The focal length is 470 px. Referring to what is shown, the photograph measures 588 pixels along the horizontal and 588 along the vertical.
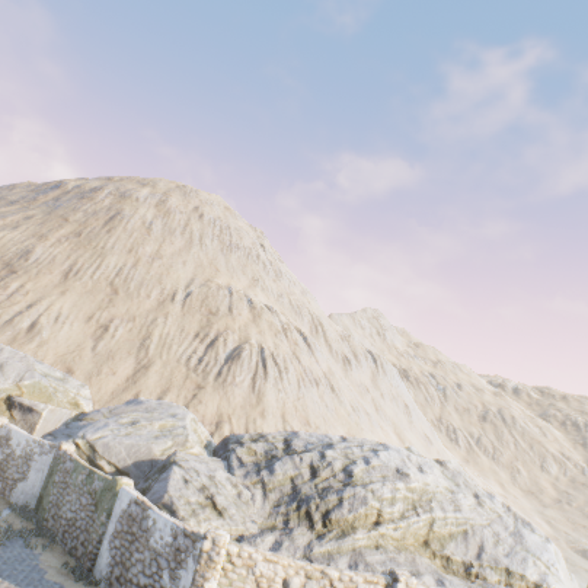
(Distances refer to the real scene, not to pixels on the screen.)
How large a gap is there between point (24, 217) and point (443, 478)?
7386cm

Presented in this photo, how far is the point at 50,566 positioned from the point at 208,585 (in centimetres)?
745

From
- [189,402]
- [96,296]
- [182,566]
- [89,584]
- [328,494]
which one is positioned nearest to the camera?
[182,566]

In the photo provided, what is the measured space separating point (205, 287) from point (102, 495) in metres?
52.4

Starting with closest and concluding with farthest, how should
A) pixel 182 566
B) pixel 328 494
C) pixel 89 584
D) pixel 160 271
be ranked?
pixel 182 566
pixel 89 584
pixel 328 494
pixel 160 271

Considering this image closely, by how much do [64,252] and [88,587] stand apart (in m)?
57.3

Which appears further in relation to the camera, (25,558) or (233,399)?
(233,399)

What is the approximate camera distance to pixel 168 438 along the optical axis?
25.4m

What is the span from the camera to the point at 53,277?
199 ft

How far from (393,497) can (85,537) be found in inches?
522

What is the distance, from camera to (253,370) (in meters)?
55.3

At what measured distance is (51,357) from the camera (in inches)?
1927

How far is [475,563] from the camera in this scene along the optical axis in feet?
68.7

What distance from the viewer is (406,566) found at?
63.5 ft

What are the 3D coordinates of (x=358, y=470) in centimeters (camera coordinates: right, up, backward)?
(321, -862, -2434)

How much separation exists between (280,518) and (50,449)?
1196 centimetres

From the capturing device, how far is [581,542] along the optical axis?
83845 mm

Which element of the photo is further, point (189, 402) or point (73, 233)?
point (73, 233)

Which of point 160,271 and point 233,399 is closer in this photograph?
point 233,399

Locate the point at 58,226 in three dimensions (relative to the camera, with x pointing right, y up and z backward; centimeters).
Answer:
(-3698, 1086, -7223)

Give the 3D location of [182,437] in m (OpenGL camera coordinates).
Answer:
(-5.93, -7.47, -25.80)

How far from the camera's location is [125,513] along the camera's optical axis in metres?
18.0

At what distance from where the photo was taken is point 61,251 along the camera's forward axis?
65999 mm
